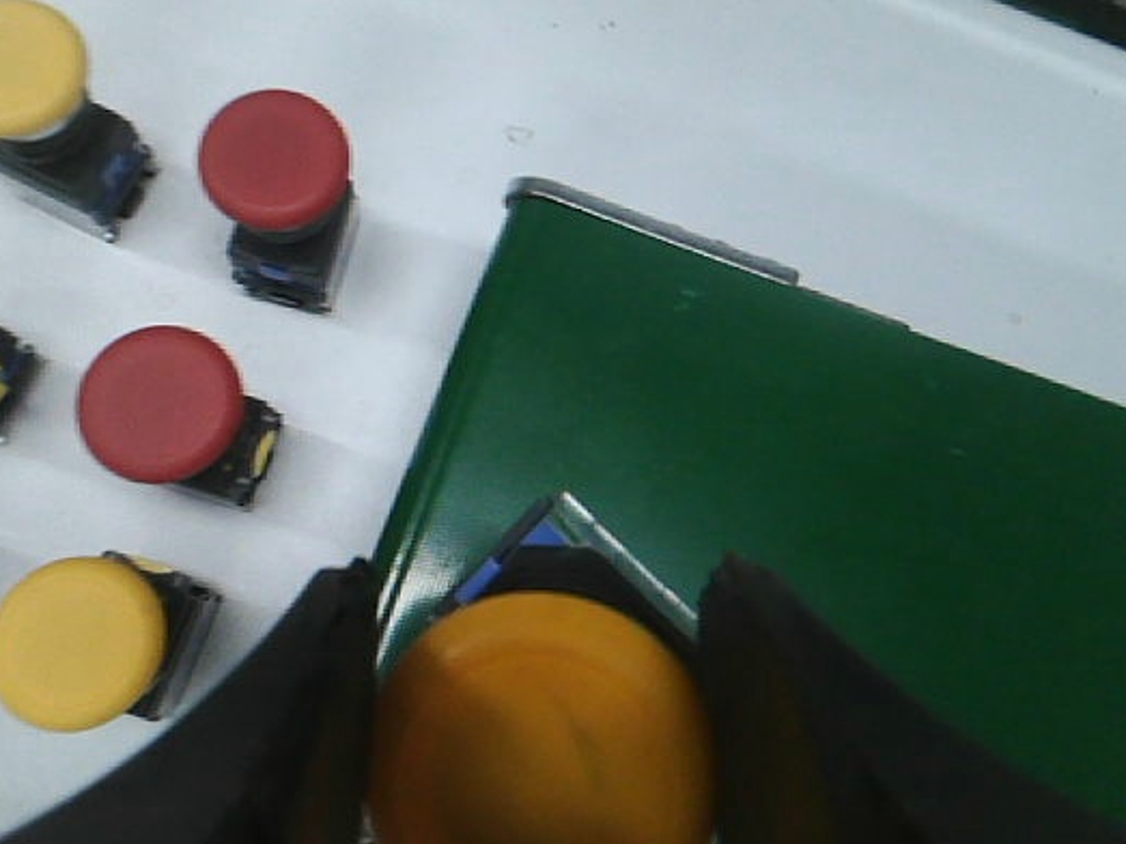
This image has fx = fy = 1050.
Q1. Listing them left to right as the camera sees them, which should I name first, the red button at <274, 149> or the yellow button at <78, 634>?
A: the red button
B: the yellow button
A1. B

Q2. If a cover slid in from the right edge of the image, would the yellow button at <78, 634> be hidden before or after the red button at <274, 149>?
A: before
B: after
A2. B

